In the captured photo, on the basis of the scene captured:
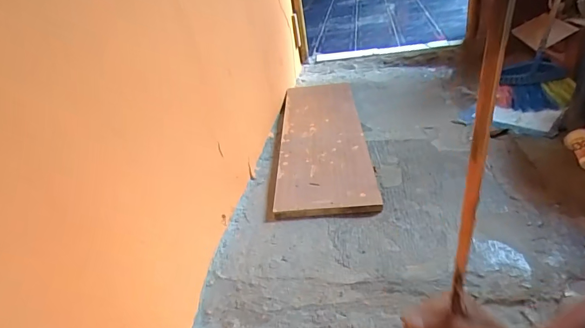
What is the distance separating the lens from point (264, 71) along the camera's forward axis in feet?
4.735

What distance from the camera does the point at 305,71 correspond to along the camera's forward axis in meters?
1.673

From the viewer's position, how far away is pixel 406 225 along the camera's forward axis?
2.511 feet

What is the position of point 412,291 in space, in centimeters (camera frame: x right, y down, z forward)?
(20.9, 22.2, 64.1)

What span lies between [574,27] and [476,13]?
57.9 centimetres

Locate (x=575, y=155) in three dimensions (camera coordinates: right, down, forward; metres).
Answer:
(0.708, -0.022, 0.923)

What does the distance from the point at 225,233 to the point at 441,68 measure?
4.221ft

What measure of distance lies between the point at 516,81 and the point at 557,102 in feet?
0.470

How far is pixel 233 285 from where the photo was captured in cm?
68.4

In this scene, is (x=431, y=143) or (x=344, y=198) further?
(x=431, y=143)

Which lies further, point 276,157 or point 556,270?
point 276,157

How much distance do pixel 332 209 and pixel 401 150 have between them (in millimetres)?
336

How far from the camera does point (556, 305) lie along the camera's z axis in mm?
598

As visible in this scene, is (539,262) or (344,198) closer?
(539,262)

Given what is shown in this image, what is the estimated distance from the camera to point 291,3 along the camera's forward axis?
1435 millimetres

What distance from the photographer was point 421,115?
1212mm

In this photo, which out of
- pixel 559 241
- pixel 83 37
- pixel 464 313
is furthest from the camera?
pixel 83 37

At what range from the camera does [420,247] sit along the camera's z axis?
2.333 feet

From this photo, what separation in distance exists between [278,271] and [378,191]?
312 mm

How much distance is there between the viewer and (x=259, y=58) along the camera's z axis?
1397 mm

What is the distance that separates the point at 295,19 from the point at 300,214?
1.032m

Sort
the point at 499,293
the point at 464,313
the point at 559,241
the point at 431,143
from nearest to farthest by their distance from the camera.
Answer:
the point at 464,313, the point at 499,293, the point at 559,241, the point at 431,143

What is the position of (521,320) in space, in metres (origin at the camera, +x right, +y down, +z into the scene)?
(0.367, 0.252, 0.591)
